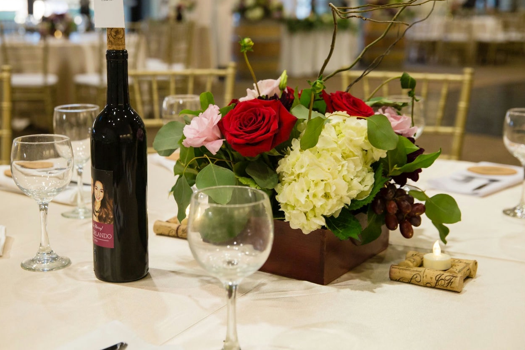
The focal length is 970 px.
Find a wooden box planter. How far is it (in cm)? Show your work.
Pixel: (316, 253)
Edge pixels: (267, 257), (387, 246)
Size in the image = sqrt((387 - 267)^2 + (257 - 246)^2) = 121 px
Physical size: about 15.9 cm
Depth = focal length * physical size / size in the image = 970 * 15.9 / 121 = 127.5 cm
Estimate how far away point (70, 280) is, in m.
1.269
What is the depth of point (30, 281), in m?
1.268
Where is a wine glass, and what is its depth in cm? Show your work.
Pixel: (43, 185)
Edge pixels: (40, 134), (45, 270)
Size in the image = sqrt((45 - 40)^2 + (270 - 134)^2) = 136 px
Physical size: about 18.1 cm
Depth = focal length * physical size / size in the image = 970 * 18.1 / 136 = 129.1 cm
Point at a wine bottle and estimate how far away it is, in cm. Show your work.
Pixel: (119, 175)
Edge pixels: (117, 28), (121, 281)
Size in the image = sqrt((121 - 117)^2 + (281 - 28)^2) = 253 px
Physical size: about 31.8 cm
Depth = focal length * physical size / size in the image = 970 * 31.8 / 253 = 121.9 cm
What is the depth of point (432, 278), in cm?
125.4
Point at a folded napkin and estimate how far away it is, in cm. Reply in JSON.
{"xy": [11, 186], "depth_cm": 167.7}
